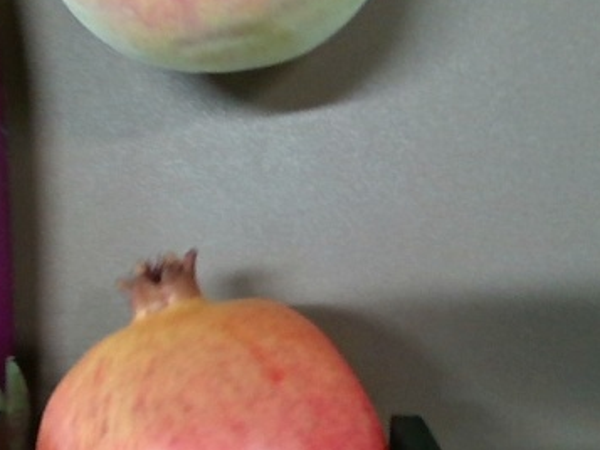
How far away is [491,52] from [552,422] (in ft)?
0.320

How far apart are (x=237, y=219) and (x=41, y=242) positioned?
65 mm

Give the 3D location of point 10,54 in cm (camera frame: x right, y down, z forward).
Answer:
(-9.3, -5.5, 19.9)

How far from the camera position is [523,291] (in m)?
0.175

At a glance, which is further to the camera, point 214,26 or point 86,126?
point 86,126

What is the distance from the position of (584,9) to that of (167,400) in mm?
141

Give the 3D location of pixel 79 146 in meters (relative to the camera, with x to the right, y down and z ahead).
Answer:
(-0.068, -0.024, 0.196)

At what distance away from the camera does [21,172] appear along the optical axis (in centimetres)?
19.9

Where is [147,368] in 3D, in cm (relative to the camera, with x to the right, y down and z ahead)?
(-3.1, 2.9, 13.1)

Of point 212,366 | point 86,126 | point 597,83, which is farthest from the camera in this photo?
point 86,126

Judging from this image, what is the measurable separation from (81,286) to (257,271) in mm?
56

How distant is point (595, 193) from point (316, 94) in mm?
77

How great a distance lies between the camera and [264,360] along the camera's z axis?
0.133m

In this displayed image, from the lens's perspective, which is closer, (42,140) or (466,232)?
(466,232)

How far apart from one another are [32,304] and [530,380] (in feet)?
0.480

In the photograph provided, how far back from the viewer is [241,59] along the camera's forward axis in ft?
0.478

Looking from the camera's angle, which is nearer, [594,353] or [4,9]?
[594,353]

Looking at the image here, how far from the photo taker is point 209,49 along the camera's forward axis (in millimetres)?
137

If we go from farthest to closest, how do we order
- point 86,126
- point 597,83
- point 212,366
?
1. point 86,126
2. point 597,83
3. point 212,366

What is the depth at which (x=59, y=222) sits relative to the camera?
7.78 inches

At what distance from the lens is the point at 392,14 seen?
0.179 m

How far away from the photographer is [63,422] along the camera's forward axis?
0.132 metres

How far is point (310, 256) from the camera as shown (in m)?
0.185
